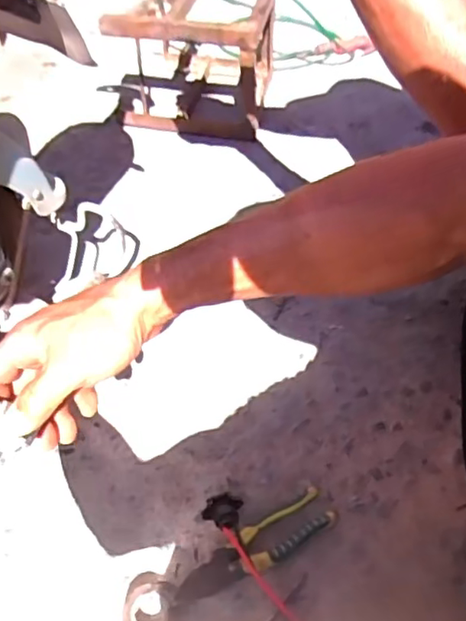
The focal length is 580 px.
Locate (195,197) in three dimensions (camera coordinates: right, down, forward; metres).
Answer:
(-0.068, -0.207, 1.087)

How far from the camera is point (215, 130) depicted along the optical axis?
47.43 inches

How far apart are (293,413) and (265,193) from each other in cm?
47.6

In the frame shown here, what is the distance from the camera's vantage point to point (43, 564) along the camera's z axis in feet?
2.081

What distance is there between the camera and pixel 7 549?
64.8 cm

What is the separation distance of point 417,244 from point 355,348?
462mm

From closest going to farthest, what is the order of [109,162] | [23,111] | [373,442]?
[373,442] < [109,162] < [23,111]

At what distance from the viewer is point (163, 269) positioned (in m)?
0.388

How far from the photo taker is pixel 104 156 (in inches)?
46.01

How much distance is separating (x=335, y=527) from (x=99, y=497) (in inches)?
10.78

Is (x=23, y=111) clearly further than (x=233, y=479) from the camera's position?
Yes

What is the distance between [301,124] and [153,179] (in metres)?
0.344

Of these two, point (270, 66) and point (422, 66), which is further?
point (270, 66)

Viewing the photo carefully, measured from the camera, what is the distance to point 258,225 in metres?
0.374

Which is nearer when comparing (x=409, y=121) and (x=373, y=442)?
(x=373, y=442)

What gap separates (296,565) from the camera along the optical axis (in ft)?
2.020

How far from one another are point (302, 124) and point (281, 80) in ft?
0.614

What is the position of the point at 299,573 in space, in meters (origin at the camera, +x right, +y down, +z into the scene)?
(0.071, 0.280, 0.612)

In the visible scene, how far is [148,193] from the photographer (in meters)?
1.093

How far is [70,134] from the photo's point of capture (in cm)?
120.6

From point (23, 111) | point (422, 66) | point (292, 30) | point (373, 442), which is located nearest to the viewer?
point (422, 66)

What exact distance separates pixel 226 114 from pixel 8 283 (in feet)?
2.568

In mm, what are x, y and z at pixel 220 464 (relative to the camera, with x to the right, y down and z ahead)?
(-14, 186, 702)
